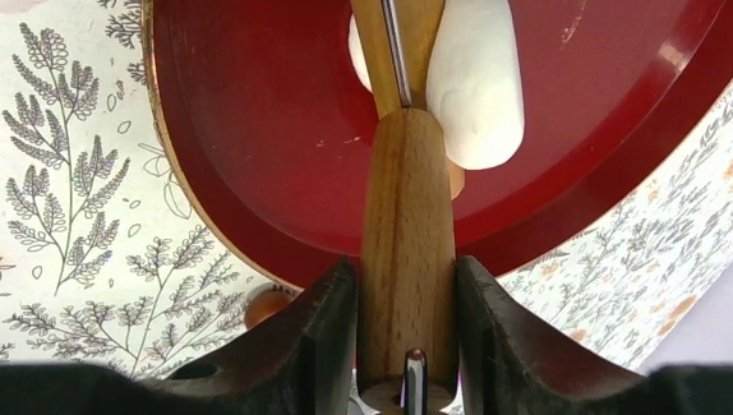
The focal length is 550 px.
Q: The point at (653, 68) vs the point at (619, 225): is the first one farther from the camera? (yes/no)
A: No
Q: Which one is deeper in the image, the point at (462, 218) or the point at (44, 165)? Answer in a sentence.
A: Comparing the point at (462, 218) and the point at (44, 165), the more distant object is the point at (462, 218).
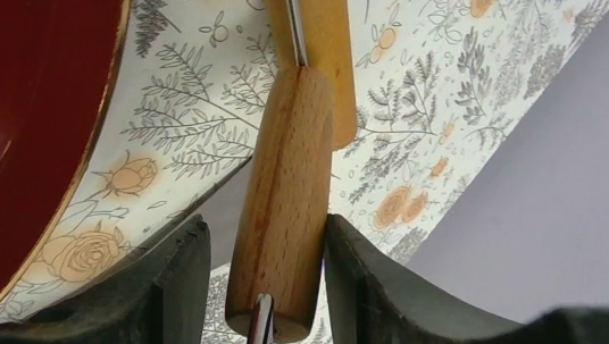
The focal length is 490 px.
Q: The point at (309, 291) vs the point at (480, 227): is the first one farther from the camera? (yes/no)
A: No
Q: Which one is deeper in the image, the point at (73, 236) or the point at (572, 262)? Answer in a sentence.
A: Comparing the point at (73, 236) and the point at (572, 262), the more distant object is the point at (572, 262).
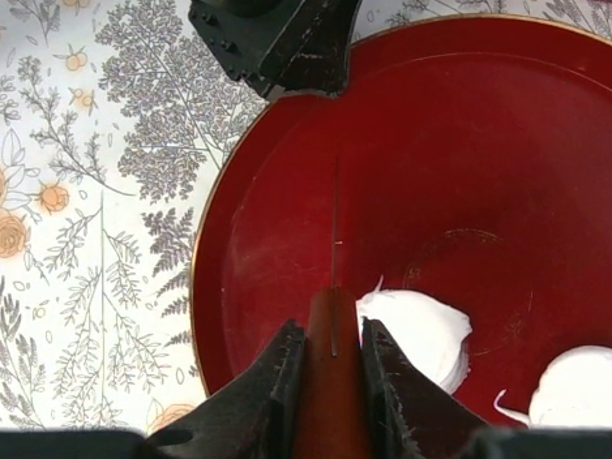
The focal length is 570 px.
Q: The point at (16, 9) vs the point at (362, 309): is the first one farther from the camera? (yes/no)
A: Yes
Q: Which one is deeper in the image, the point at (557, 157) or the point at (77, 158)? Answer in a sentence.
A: Comparing the point at (557, 157) and the point at (77, 158), the more distant object is the point at (77, 158).
